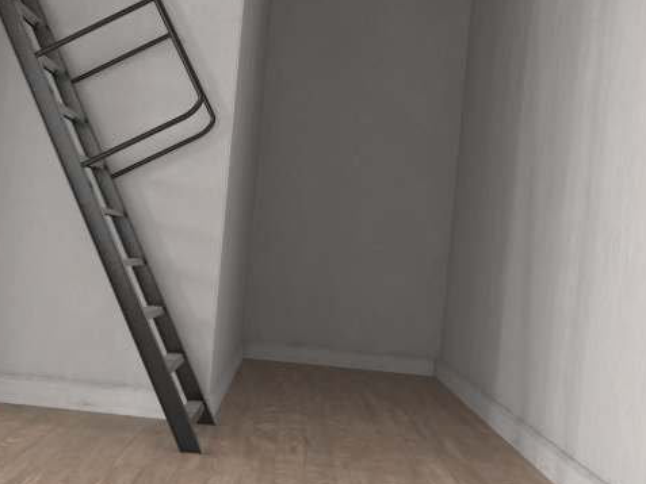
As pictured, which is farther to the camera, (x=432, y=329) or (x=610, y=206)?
(x=432, y=329)

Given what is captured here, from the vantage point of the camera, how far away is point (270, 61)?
30.5ft

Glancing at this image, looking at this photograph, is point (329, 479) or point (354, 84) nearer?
point (329, 479)

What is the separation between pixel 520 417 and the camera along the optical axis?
5990 millimetres

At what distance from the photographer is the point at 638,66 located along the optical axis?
4461mm

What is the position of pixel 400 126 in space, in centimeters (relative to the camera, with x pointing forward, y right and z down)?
(933, 58, -89)

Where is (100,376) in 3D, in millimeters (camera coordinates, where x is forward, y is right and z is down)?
(5705, -1067, 650)

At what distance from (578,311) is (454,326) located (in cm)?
365

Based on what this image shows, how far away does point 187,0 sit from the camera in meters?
5.73

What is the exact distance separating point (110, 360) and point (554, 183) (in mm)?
2242

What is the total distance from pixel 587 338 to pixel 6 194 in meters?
2.77

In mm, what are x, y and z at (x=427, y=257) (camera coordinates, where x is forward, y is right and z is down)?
(9325, 784, 119)

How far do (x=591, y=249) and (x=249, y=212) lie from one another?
13.2 feet

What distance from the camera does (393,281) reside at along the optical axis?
9.32 m

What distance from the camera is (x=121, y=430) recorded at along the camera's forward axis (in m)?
5.21

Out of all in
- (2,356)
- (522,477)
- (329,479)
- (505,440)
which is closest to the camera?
(329,479)

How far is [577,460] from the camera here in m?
4.81

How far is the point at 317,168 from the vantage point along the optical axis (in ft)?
30.5

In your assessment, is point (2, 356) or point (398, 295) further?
point (398, 295)

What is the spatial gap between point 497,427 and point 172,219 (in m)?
2.08

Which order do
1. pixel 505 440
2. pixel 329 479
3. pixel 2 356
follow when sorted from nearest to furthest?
pixel 329 479 < pixel 2 356 < pixel 505 440

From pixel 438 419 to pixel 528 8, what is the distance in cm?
232

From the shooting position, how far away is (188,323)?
572cm
